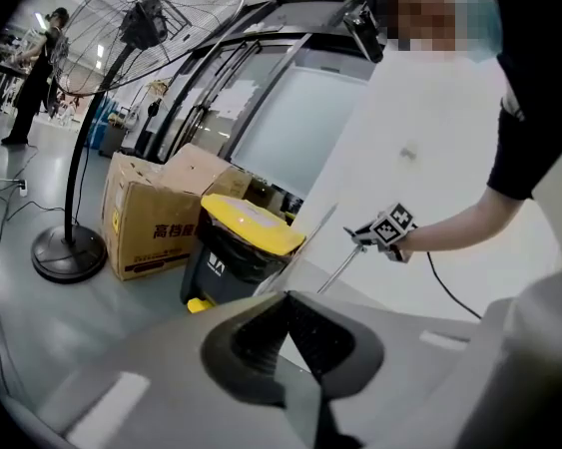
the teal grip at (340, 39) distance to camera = no teal grip in view
